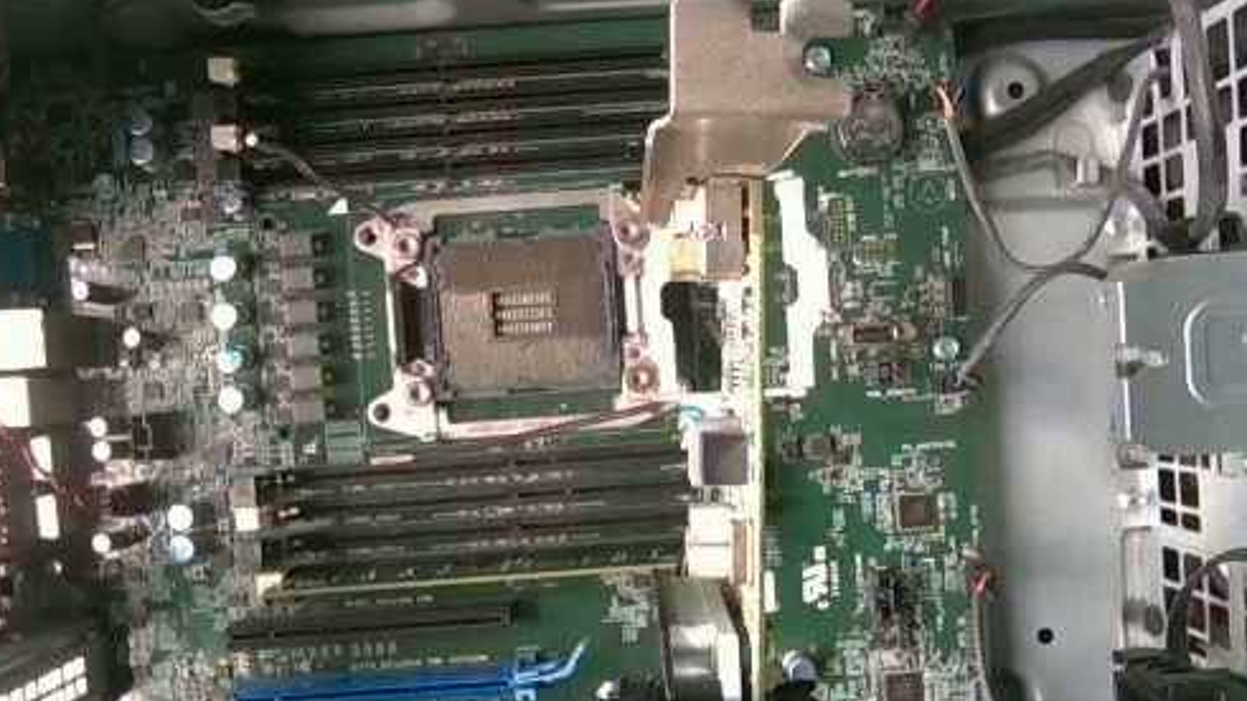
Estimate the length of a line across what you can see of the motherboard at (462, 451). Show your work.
True span ≈ 28.8 cm
Edge pixels: (80, 484), (974, 408)
Span in pixels = √((974 − 80)² + (484 − 408)²) = 897 px
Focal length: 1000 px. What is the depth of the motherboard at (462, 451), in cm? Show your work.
Distance from the camera = focal length × true span ÷ span in pixels = 1000 × 28.8 ÷ 897 = 32.1 cm
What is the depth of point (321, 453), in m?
0.319
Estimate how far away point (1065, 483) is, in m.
0.341
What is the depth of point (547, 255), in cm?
31.7
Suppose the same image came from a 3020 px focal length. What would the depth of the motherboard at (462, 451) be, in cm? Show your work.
Distance from the camera = focal length × true span ÷ span in pixels = 3020 × 28.8 ÷ 897 = 97.0 cm
